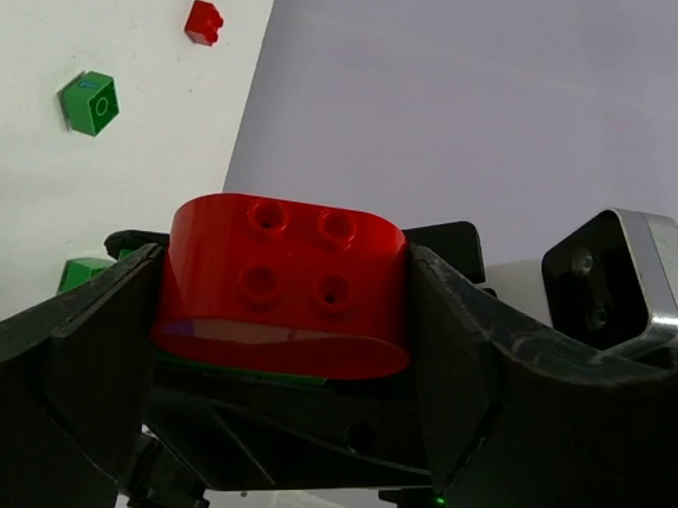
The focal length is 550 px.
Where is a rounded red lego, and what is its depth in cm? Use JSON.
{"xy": [281, 287], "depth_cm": 12.3}
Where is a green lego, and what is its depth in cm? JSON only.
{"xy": [89, 106], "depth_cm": 37.8}
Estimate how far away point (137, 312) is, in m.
0.119
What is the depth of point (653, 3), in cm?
71.2
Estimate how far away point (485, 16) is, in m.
0.750
